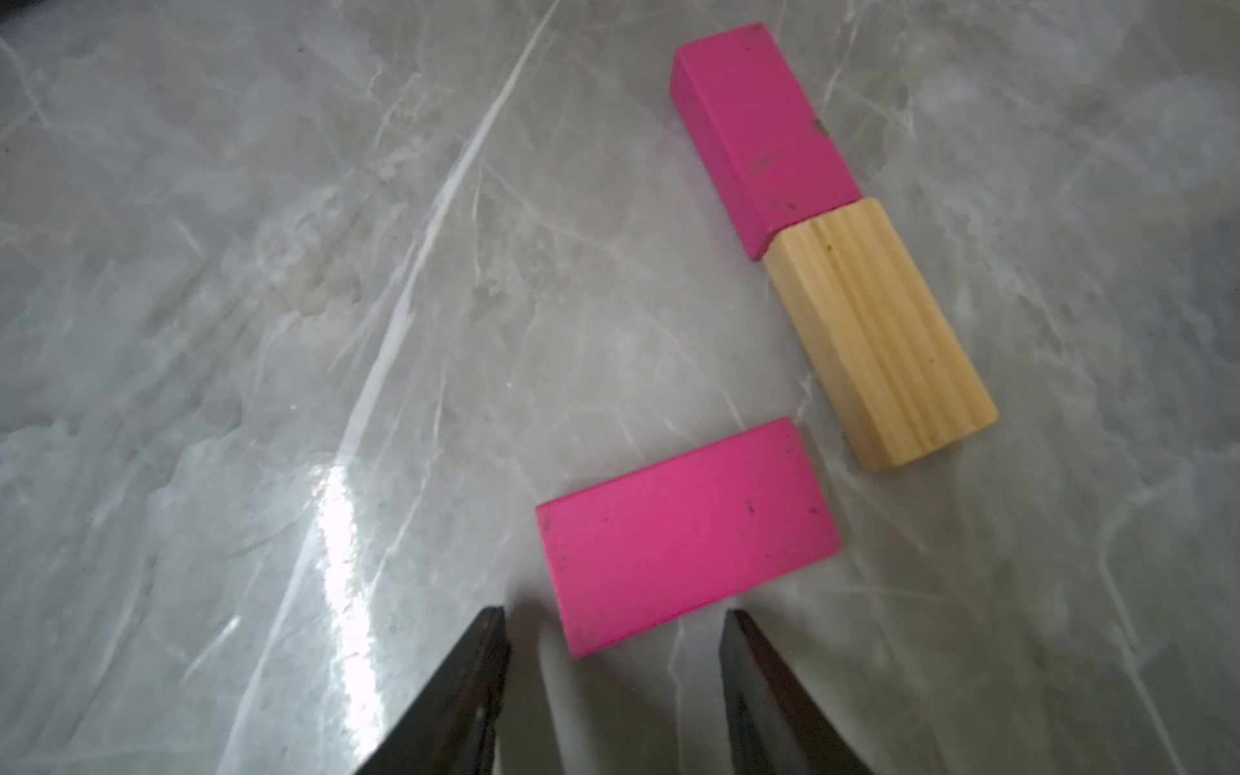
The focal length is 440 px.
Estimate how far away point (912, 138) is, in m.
0.136
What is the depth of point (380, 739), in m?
0.094
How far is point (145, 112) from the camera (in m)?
0.132
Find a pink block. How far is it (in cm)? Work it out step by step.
Pixel: (661, 542)
Edges: (553, 584), (816, 480)
Apparent size = √((816 − 553)² + (584 − 480)²) = 283 px
Physical size ≈ 6.0 cm
Distance = focal length × physical size ÷ apparent size = 440 × 6.0 ÷ 283 = 9.3 cm
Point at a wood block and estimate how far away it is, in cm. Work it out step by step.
Pixel: (898, 375)
Edges: (821, 215), (935, 450)
Apparent size = √((935 − 821)² + (450 − 215)²) = 261 px
Physical size ≈ 5.9 cm
Distance = focal length × physical size ÷ apparent size = 440 × 5.9 ÷ 261 = 9.9 cm
